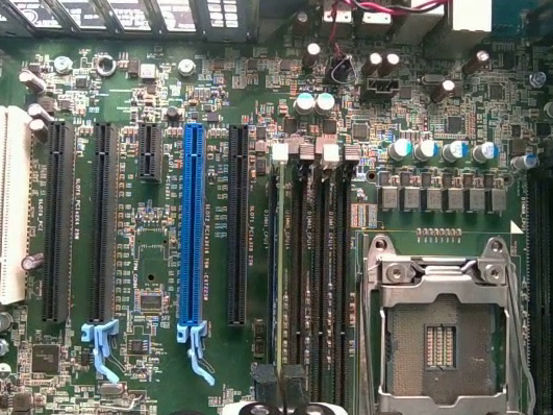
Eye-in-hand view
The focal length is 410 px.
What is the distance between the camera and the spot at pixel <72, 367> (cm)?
18.4 centimeters
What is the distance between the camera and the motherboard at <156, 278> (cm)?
18.9 centimeters
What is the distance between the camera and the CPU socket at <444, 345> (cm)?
19.5 centimeters
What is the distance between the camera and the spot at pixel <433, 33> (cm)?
19.2 centimeters
